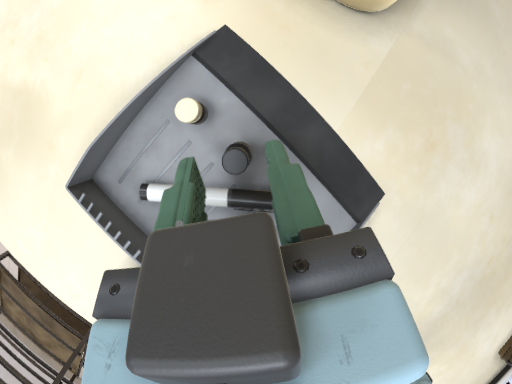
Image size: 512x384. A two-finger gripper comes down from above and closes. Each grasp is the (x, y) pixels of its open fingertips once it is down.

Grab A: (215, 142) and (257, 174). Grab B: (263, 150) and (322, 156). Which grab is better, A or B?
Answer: A

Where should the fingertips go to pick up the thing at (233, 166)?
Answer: [[215, 144], [260, 169]]

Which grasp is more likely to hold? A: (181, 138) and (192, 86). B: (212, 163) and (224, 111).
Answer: A

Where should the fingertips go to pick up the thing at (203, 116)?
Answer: [[188, 135], [204, 91]]

